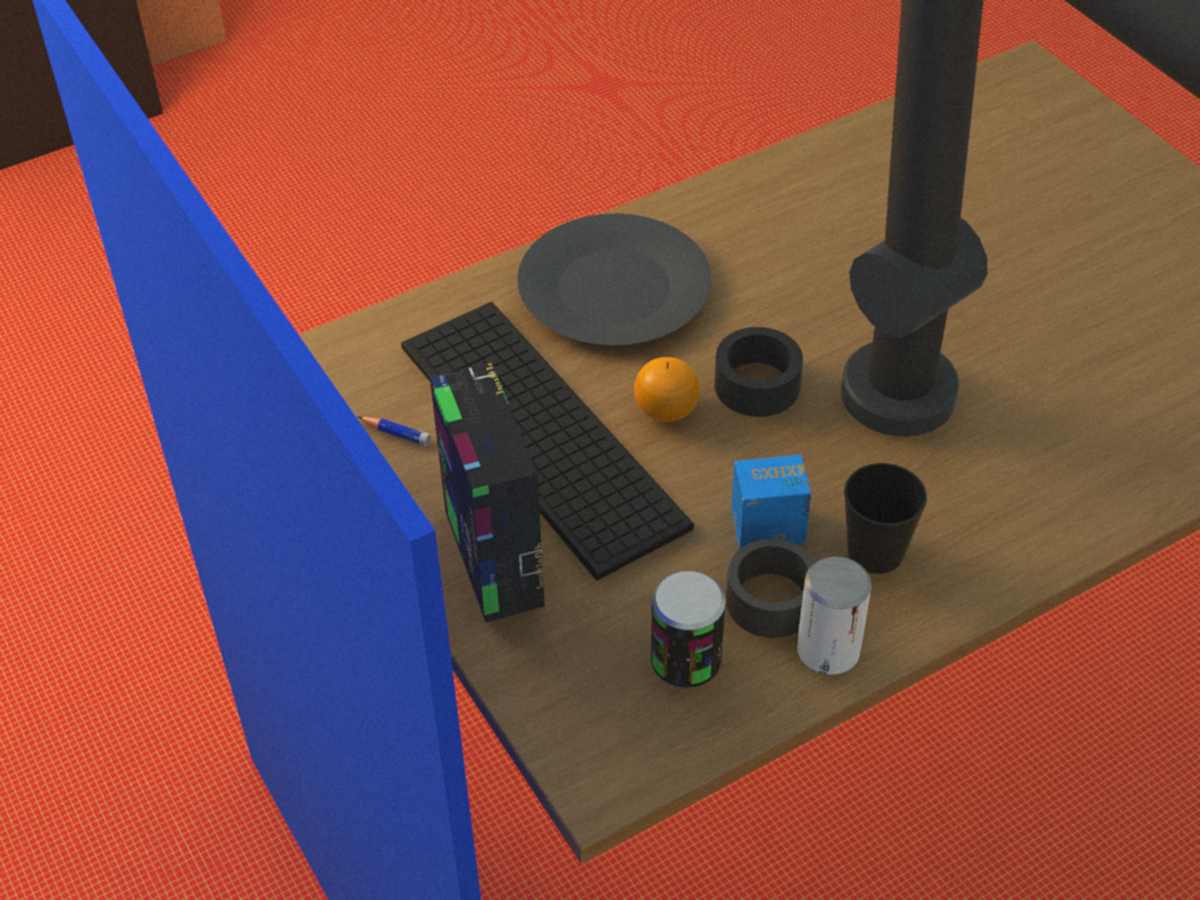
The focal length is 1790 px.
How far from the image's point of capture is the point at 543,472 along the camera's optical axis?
2.028m

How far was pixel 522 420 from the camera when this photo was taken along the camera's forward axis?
208.5cm

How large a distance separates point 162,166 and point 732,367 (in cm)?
83.1

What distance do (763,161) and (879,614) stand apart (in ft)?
2.520

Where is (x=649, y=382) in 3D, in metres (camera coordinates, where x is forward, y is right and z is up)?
(2.058, 0.057, 0.078)

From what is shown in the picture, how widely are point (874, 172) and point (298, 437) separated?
119.1 cm

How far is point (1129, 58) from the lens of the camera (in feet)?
12.937

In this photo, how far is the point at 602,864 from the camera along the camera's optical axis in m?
2.632

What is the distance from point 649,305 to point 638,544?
39.2 cm

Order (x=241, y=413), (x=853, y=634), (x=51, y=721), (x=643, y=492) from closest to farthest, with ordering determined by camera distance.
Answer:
(x=241, y=413), (x=853, y=634), (x=643, y=492), (x=51, y=721)

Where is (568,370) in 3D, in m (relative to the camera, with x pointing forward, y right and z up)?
(2.160, -0.038, 0.096)

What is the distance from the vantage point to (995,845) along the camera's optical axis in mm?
2646

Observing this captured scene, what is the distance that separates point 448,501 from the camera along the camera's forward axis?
1959mm

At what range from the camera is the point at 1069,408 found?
83.05 inches

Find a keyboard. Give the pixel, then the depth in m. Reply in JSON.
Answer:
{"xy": [560, 444], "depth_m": 2.059}

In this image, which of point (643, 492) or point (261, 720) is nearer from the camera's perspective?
point (643, 492)

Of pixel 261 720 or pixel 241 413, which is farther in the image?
pixel 261 720

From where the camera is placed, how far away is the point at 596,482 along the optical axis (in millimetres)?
2017
